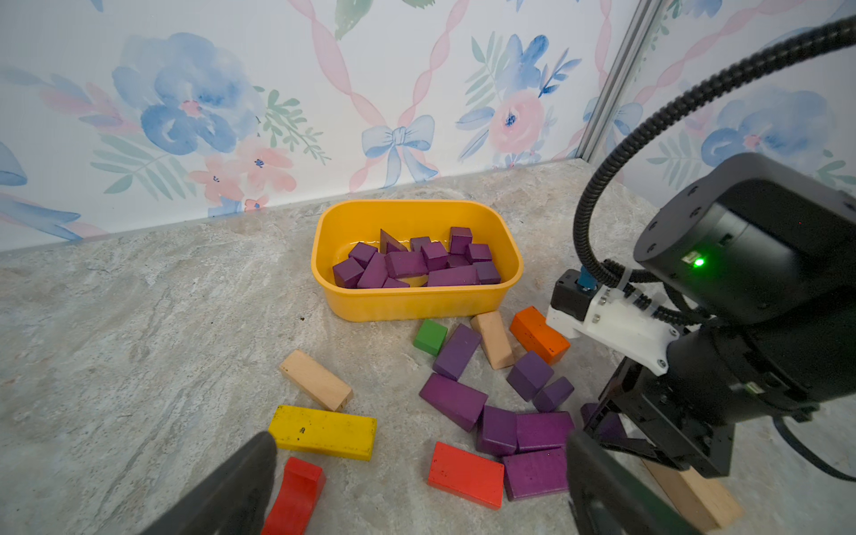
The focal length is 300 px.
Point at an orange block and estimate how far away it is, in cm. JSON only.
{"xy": [465, 474], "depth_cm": 24.8}
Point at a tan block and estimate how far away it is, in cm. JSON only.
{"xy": [310, 376], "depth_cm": 29.3}
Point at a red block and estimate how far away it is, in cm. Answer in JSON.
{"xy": [304, 480], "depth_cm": 22.7}
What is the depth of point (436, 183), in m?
0.591
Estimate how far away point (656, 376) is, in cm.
19.7
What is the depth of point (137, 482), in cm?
23.8
